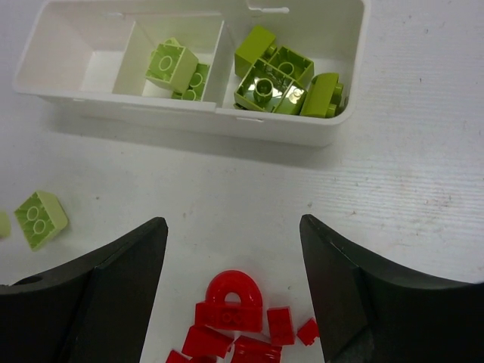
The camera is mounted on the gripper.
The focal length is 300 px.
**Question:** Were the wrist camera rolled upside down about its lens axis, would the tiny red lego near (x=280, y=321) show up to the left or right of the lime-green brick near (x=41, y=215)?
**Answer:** Left

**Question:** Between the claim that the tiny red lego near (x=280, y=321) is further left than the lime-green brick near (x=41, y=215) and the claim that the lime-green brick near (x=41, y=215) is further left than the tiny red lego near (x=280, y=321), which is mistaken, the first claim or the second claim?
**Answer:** The first claim

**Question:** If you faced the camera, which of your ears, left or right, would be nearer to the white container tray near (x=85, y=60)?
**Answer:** Right

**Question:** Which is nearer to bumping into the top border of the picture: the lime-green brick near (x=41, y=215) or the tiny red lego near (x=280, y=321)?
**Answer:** The lime-green brick

